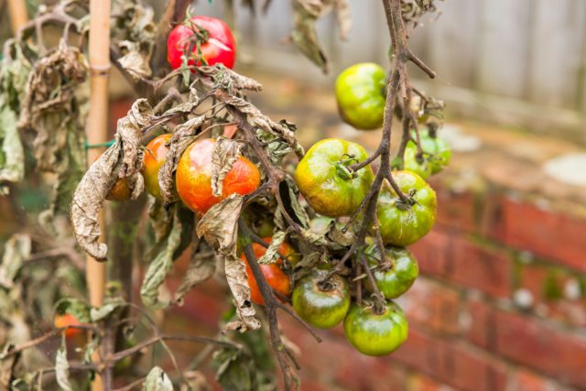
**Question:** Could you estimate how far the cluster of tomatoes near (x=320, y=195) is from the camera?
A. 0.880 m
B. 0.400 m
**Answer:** A

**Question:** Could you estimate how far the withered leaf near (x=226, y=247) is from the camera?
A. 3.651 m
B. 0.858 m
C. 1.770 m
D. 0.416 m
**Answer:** B

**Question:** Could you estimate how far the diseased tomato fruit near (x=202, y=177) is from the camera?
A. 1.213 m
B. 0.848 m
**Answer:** B

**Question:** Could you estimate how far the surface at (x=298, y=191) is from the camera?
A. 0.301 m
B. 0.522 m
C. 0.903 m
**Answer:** C

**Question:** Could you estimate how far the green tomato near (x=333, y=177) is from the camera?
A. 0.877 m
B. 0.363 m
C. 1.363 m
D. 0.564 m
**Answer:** A

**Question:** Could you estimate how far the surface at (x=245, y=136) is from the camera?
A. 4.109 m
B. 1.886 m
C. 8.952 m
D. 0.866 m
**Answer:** D

